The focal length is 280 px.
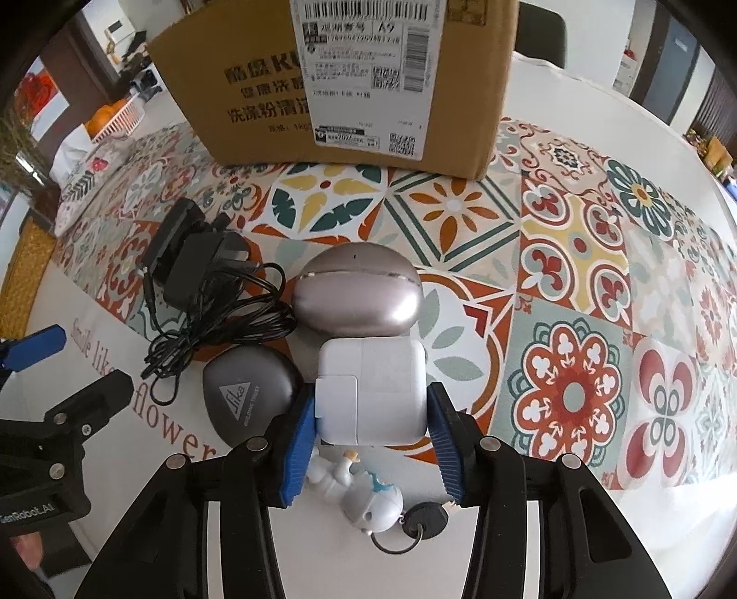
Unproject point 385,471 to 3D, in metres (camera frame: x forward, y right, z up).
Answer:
(0.123, 0.006, -0.074)

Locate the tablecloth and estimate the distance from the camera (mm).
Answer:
(576,258), 146 mm

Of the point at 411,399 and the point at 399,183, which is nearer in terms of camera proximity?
the point at 411,399

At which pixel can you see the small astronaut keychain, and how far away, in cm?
(364, 493), 10.0 cm

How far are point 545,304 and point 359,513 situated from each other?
0.464 feet

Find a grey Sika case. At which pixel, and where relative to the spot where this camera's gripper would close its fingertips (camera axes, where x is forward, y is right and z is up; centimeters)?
(251, 396), offset (-1.5, -5.4, 0.1)

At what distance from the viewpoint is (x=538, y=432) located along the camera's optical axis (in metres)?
0.12

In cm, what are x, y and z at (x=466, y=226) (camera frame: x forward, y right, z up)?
(16.0, 5.7, 5.5)

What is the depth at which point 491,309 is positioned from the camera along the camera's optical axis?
0.14m

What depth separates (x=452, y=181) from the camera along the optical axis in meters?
0.17

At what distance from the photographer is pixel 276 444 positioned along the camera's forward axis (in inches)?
3.06

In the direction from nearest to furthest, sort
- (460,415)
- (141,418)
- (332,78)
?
(460,415) < (332,78) < (141,418)

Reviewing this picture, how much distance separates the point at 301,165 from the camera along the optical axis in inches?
7.79

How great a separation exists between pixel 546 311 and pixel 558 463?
9.8cm

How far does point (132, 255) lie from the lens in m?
0.20

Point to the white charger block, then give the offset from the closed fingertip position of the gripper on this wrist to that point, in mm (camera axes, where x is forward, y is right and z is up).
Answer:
[371, 392], offset (-25, -2, 8)

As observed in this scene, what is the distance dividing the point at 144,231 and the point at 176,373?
0.18 metres

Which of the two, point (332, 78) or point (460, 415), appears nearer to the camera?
point (460, 415)

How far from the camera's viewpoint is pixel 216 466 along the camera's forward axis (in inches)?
2.55

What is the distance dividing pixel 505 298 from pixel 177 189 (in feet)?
1.02

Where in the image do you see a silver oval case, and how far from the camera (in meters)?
(357, 295), 0.125 meters

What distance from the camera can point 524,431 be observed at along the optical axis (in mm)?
120

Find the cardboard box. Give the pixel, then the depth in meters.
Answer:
[341, 79], 0.112 meters
